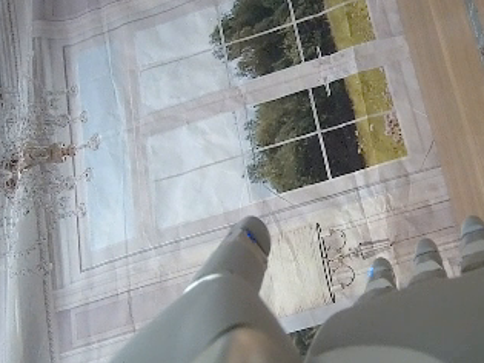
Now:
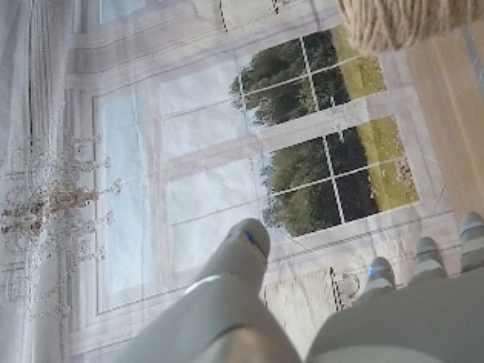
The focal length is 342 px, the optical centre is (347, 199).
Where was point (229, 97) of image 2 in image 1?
[210, 47]
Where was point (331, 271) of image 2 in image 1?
[317, 226]
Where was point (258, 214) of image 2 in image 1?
[244, 172]
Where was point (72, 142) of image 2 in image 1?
[44, 94]
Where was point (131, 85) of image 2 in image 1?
[105, 33]
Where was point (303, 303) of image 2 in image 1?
[289, 258]
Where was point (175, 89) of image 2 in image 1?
[153, 38]
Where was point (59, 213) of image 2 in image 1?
[34, 168]
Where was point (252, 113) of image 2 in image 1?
[234, 64]
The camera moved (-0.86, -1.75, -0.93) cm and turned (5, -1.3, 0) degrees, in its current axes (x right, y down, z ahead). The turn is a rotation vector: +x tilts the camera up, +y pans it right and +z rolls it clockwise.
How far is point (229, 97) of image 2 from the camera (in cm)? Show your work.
In image 1: (210, 47)
Lens distortion: small, but non-square pixels can throw off triangulation
Depth ~ 63.1 cm
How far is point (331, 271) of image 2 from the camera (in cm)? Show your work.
In image 1: (317, 226)
Lens distortion: small, but non-square pixels can throw off triangulation
Depth ~ 52.6 cm
